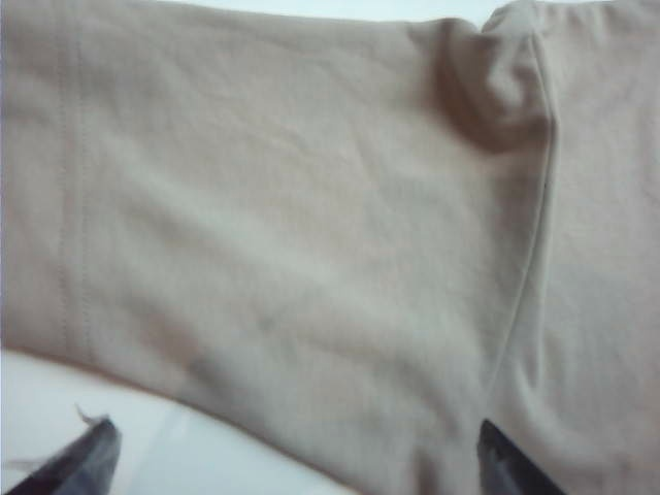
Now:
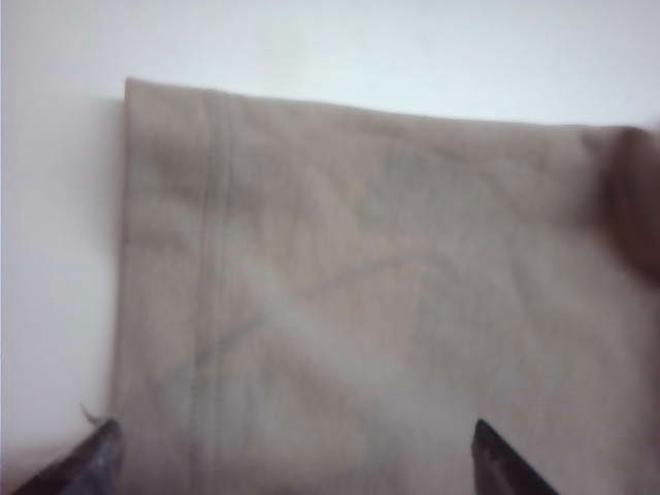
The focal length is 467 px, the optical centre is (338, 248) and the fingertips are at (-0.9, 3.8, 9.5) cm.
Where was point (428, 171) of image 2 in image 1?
[269, 59]
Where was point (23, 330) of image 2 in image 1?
out of view
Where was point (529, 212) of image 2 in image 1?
[366, 94]
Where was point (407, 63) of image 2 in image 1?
out of view
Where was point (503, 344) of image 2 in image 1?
[354, 205]
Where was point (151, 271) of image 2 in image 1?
[20, 141]
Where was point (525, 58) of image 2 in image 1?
out of view
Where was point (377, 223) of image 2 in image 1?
[228, 103]
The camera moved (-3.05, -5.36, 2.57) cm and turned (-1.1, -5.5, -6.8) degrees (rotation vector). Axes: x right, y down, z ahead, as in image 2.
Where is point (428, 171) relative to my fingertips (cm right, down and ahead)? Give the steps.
In image 1: (269, 59)
Lens distortion: small
Corrected for the turn = (269, 59) rotated by (1.1, 5.5, 6.8) degrees = (337, 46)
Disparity in y = 46 - 171 = -125 px
Pixels from centre = 46 - 248 = -202 px
Depth = (focal length * move down - pixels from centre * move ahead) / disparity = (467 * (-5.36) - (-202) * 2.57) / (-125) = (-2503.12 - (-519.14)) / (-125) = -1983.98 / (-125) = 15.9 cm
Right of the camera = (x - centre x) * depth / focal length = (428 - 338) * 15.9 / 467 = 3.1 cm
Down from the camera = (y - centre y) * depth / focal length = (171 - 248) * 15.9 / 467 = -2.6 cm
Offset = (right, down, depth) - fingertips = (3.1, -2.6, 15.9) - (-0.9, 3.8, 9.5) = (4.0, -6.4, 6.4) cm
Between the fingers? no
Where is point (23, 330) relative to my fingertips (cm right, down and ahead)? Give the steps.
In image 1: out of view, so can't triangulate
Depth ~ 11.9 cm
Right of the camera = (x - centre x) * depth / focal length = (23 - 338) * 11.9 / 467 = -8.0 cm
Down from the camera = (y - centre y) * depth / focal length = (330 - 248) * 11.9 / 467 = 2.1 cm
Offset = (right, down, depth) - fingertips = (-8.0, 2.1, 11.9) - (-0.9, 3.8, 9.5) = (-7.1, -1.7, 2.4) cm
Between the fingers? no
